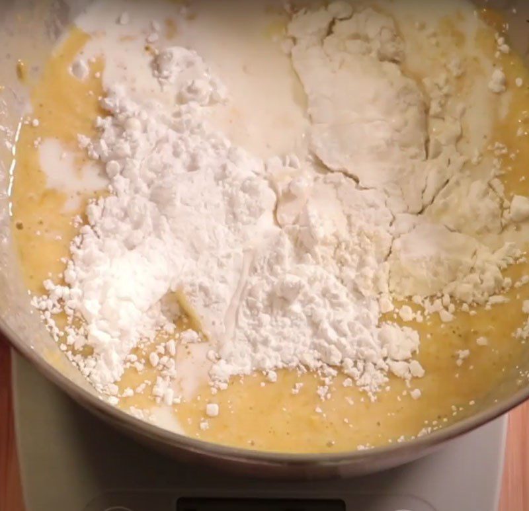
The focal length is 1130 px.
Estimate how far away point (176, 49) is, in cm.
49.4
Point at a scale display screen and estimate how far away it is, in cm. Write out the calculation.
Position in the image: (257, 505)
Edges: (176, 504), (344, 505)
Apparent size = √((344 - 176)² + (505 - 504)²) = 168 px
Physical size ≈ 6.2 cm
Depth = focal length · physical size / apparent size = 1130 · 6.2 / 168 = 41.7 cm
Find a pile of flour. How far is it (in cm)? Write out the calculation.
Position in the image: (282, 220)
Edges: (34, 299), (494, 174)
Apparent size = √((494 - 34)² + (299 - 174)²) = 477 px
Physical size ≈ 19.1 cm
Depth = focal length · physical size / apparent size = 1130 · 19.1 / 477 = 45.2 cm
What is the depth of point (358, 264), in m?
0.444
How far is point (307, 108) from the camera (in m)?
0.484
